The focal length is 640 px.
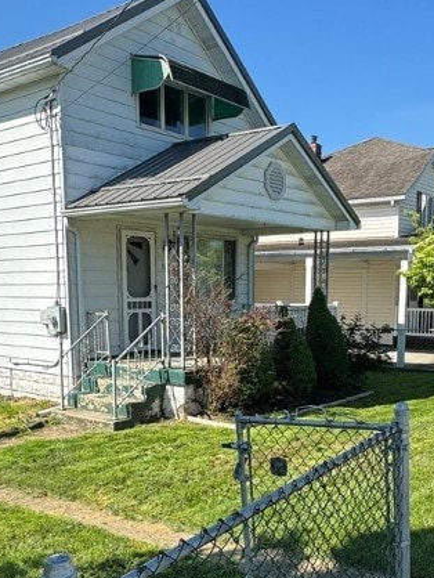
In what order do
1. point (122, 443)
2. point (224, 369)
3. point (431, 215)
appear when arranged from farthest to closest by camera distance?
1. point (431, 215)
2. point (224, 369)
3. point (122, 443)

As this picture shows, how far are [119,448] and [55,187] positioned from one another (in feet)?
15.8

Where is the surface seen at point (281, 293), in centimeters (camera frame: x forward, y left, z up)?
(2659, -265, -24)

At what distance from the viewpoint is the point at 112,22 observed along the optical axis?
36.4 feet

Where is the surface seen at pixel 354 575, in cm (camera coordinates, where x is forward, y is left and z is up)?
(392, -89, -185)

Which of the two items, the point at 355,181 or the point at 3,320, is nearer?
the point at 3,320

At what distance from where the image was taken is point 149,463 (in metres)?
6.99

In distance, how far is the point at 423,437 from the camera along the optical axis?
8170 mm

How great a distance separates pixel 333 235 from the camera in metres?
23.6

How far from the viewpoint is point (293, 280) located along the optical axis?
25.9 m

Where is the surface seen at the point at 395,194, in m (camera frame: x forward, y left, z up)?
(22.39, -6.08, 3.14)

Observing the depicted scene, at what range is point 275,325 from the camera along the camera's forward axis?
11.0m

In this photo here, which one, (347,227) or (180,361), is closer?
(180,361)

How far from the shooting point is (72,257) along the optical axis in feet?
35.3

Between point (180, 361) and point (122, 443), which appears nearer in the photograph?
point (122, 443)

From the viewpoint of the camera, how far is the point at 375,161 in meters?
25.5

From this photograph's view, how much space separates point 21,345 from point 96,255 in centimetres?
207

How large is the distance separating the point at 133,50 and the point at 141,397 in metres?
6.40

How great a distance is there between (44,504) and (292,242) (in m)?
18.7

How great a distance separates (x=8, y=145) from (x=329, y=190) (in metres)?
6.07

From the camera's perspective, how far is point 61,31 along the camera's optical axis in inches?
575

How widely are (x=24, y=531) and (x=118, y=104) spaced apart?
8.61 meters

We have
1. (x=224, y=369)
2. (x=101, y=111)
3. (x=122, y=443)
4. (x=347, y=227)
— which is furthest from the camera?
(x=347, y=227)
